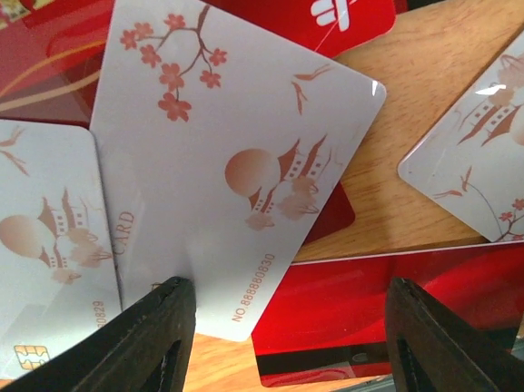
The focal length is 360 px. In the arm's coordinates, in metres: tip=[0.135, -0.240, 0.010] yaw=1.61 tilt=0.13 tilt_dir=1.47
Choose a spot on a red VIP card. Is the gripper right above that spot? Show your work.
Red VIP card: pixel (320, 332)
Spot straight below the gripper: (288, 286)
Offset right in the image ≈ 0.010 m
Offset up in the image ≈ -0.021 m
Image right, in the arm's axes = (cos(yaw), sin(yaw)) = (cos(1.61), sin(1.61)) = (-0.039, 0.999)
Image up, in the arm's axes = (-sin(yaw), cos(yaw)) = (-0.999, -0.039)
Move = offset right * image right + offset up * image up = 0.010 * (-0.039, 0.999) + (-0.021) * (-0.999, -0.039) = (0.021, 0.011) m
New position = tip + move = (0.135, -0.240) + (0.021, 0.011) = (0.156, -0.229) m
Length of the move = sqrt(0.021^2 + 0.011^2) = 0.024 m
Lined up (within 0.02 m)? 0.024 >= 0.02, so no
